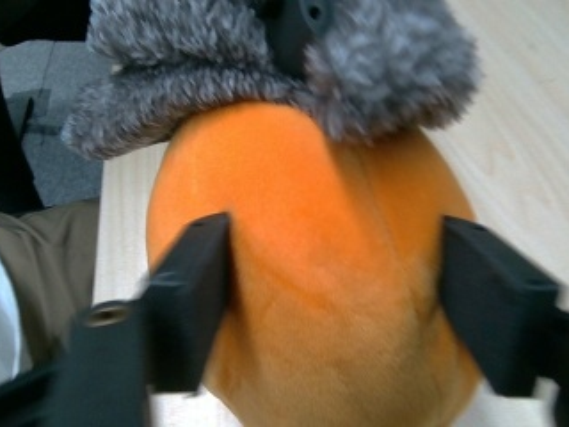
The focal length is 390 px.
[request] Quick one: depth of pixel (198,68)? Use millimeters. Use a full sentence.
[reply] Looking through the camera, pixel (198,68) is about 128 millimeters away.
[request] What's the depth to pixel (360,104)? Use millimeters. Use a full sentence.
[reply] From the viewpoint of this photo, pixel (360,104) is 92 millimeters away.
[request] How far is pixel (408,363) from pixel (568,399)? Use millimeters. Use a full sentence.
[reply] In the real scene, pixel (408,363) and pixel (568,399) are separated by 28 millimeters, point to point.
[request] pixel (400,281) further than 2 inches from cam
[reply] yes
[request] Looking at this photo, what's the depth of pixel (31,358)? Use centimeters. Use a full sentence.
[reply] The estimated depth of pixel (31,358) from the camera is 27.0 centimeters.
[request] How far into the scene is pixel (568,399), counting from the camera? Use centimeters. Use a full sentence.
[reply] The estimated depth of pixel (568,399) from the camera is 6.2 centimeters.
